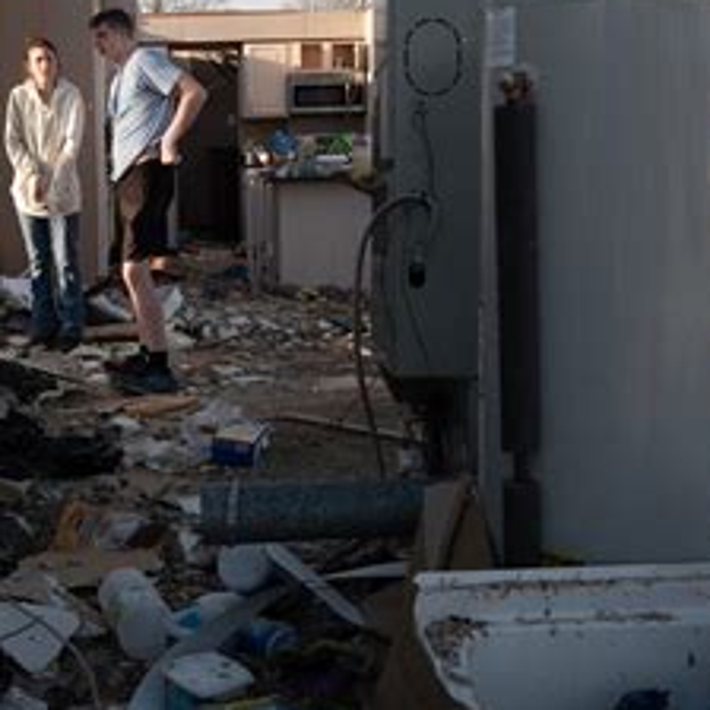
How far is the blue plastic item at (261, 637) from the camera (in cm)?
308.0
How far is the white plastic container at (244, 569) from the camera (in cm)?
344.4
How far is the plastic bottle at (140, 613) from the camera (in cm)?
318.9
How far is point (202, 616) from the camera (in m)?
3.215
